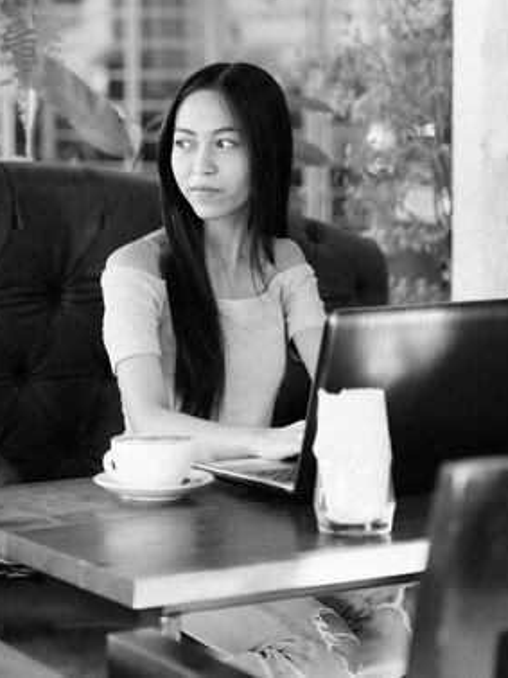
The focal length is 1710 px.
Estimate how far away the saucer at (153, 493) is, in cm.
181.1
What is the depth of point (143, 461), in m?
1.808
